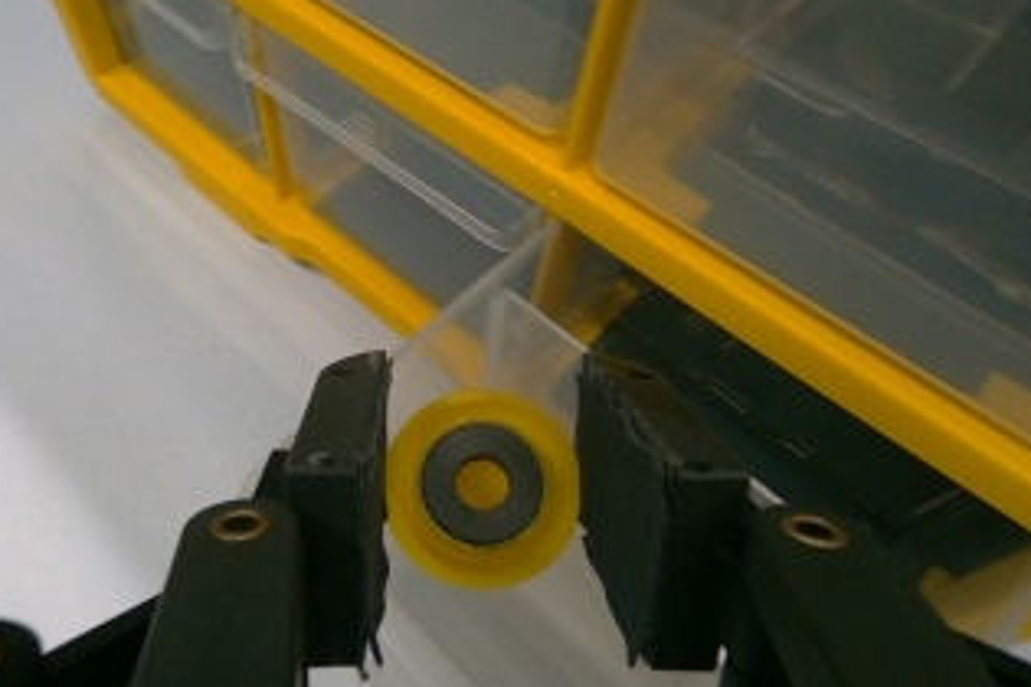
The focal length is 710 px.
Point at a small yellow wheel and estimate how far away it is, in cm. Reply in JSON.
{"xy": [482, 456], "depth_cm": 8.8}
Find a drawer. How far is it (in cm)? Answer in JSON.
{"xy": [486, 21], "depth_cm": 15.7}
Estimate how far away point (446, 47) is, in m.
0.170
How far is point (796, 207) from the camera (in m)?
0.132
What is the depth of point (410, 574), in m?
0.231
